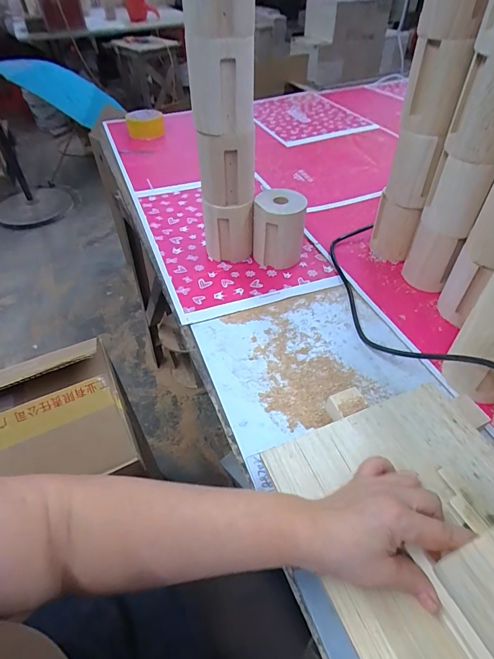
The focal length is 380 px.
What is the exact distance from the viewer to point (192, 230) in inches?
27.53

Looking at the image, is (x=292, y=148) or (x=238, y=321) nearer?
(x=238, y=321)

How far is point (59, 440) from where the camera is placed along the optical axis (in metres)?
0.477

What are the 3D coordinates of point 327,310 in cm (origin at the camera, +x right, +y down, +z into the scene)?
(11.8, -2.8, 55.4)

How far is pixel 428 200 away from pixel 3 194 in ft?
8.691

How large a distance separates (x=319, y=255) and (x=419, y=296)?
0.566 ft

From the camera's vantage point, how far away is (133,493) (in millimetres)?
270

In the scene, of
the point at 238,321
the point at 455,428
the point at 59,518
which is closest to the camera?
the point at 59,518

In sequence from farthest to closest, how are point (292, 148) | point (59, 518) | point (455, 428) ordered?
point (292, 148) > point (455, 428) > point (59, 518)

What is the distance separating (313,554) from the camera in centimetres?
26.3

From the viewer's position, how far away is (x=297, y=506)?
28.4cm

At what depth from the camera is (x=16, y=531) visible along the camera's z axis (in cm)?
22.7

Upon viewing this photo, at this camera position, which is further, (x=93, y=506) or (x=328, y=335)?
(x=328, y=335)

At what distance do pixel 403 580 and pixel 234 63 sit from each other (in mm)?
550

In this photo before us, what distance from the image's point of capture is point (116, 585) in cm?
25.3

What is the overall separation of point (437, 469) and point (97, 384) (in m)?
0.407

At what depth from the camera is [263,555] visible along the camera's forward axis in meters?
0.266

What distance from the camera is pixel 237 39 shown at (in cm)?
44.0

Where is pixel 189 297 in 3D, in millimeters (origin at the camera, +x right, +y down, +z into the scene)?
(-86, -47, 564)

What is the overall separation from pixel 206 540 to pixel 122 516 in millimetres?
60

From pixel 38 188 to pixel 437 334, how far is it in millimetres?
2651

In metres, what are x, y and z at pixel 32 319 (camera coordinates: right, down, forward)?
(-0.868, -0.041, 1.525)

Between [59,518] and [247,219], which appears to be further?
[247,219]
